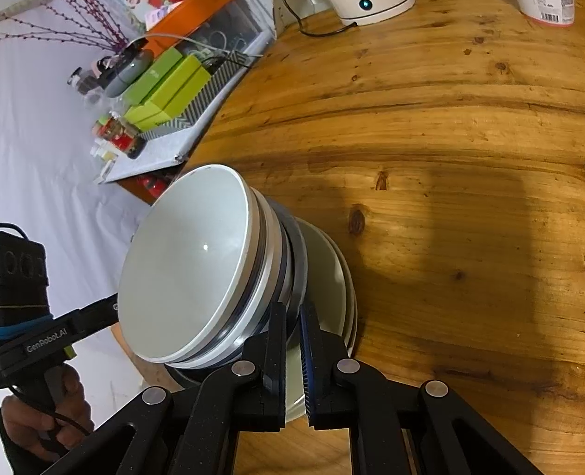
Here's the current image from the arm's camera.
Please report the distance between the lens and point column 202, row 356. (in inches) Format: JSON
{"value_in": 4.5}
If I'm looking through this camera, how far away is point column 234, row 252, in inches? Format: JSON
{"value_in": 6.7}
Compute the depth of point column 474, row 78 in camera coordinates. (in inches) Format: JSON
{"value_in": 7.9}
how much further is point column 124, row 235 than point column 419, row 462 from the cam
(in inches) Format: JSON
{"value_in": 40.1}
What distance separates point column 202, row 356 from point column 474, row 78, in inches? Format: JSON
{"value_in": 12.1}
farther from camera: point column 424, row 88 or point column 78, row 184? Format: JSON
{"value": "point column 78, row 184"}
